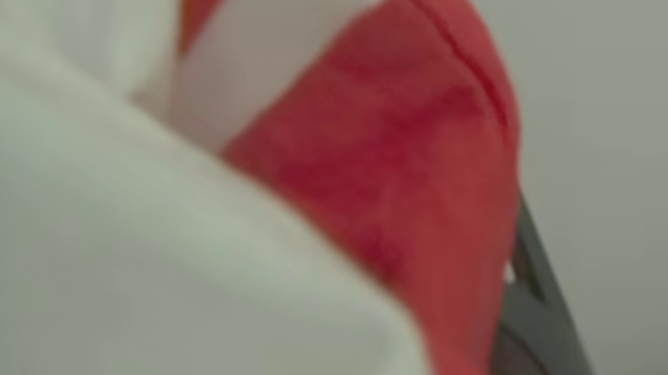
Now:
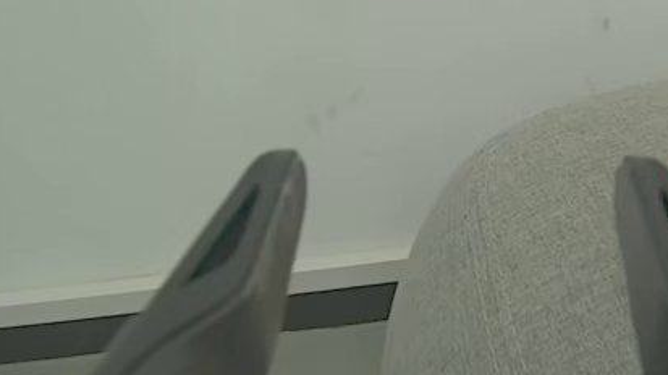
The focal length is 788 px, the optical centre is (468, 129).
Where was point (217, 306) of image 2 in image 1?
on the gripper
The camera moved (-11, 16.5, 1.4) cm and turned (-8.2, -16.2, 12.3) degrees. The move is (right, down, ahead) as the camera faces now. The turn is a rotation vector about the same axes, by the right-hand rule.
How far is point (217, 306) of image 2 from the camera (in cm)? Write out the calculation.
In image 1: it moves with the camera, so can't triangulate
Estimated depth: about 8.0 cm
